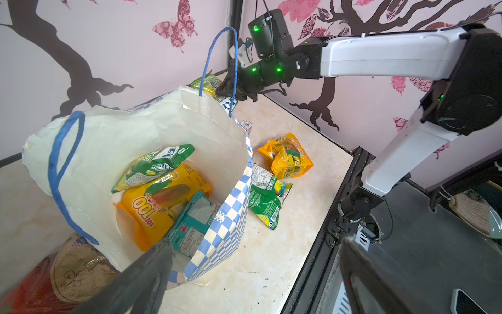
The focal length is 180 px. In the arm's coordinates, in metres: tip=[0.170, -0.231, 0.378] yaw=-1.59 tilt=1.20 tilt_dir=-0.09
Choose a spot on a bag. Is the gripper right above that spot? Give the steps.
Bag: at (93, 151)
Going straight down, the gripper lands at: (221, 298)
Gap right in the picture ≈ -0.245 m
Gap up in the picture ≈ 0.172 m
Picture right, in the arm's axes = (cos(yaw), sin(yaw)) = (cos(-1.59), sin(-1.59)) = (-0.019, -1.000)
Picture up, in the arm's axes = (-sin(yaw), cos(yaw)) = (1.000, -0.019)
Move = gap right × picture right + gap up × picture up = -0.245 × (-0.019, -1.000) + 0.172 × (1.000, -0.019) = (0.177, 0.242) m
Target = tip + move = (0.170, -0.231) + (0.177, 0.242) = (0.347, 0.011) m
Length of the move = √(0.177² + 0.242²) = 0.300 m
Lined up (within 0.02 m)? 0.300 ≥ 0.02, so no
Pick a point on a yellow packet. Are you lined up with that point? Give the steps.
Yellow packet: at (288, 160)
Going straight down, the gripper lands at: (221, 298)
Gap right in the picture ≈ 0.162 m
Gap up in the picture ≈ 0.302 m
Picture right, in the arm's axes = (cos(yaw), sin(yaw)) = (cos(-1.59), sin(-1.59)) = (-0.019, -1.000)
Picture up, in the arm's axes = (-sin(yaw), cos(yaw)) = (1.000, -0.019)
Move = gap right × picture right + gap up × picture up = 0.162 × (-0.019, -1.000) + 0.302 × (1.000, -0.019) = (0.299, -0.168) m
Target = tip + move = (0.170, -0.231) + (0.299, -0.168) = (0.469, -0.399) m
Length of the move = √(0.299² + (-0.168)²) = 0.343 m
Lined up (within 0.02 m)? 0.343 ≥ 0.02, so no
